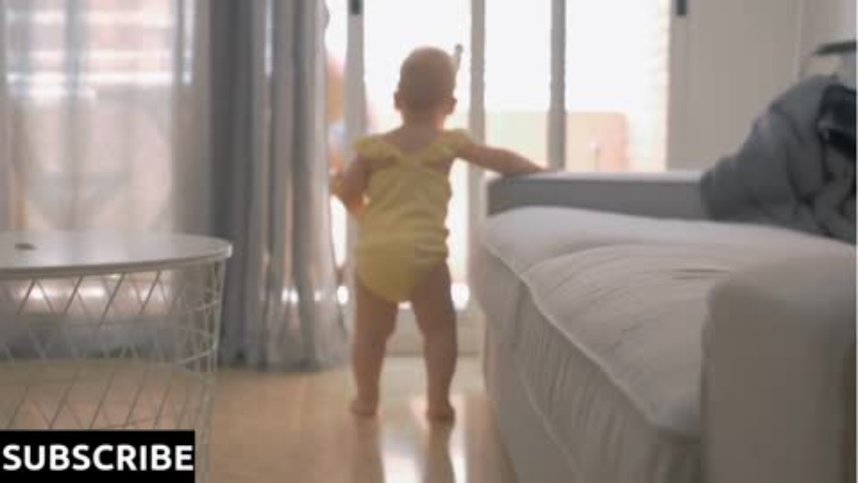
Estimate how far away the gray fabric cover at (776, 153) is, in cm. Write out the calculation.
Edge pixels: (819, 74), (820, 235)
Real size ≈ 30.5 cm
Size in the image = √((820 − 819)² + (235 − 74)²) = 161 px
Focal length ≈ 1040 px
Depth = focal length × real size / size in the image = 1040 × 30.5 / 161 = 197.0 cm
